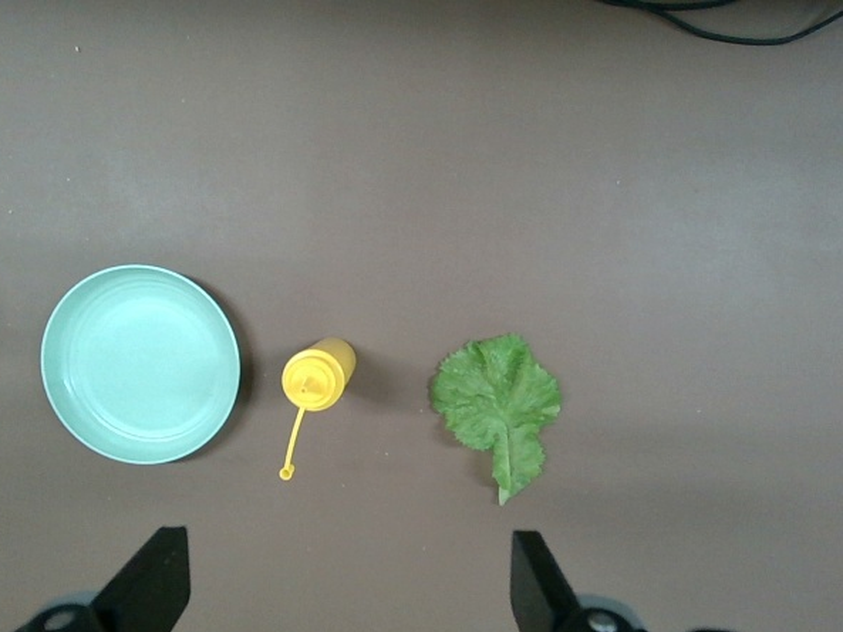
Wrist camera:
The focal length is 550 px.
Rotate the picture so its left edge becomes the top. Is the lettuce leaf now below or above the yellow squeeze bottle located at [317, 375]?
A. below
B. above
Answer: A
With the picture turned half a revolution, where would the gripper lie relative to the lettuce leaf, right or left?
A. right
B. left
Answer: A
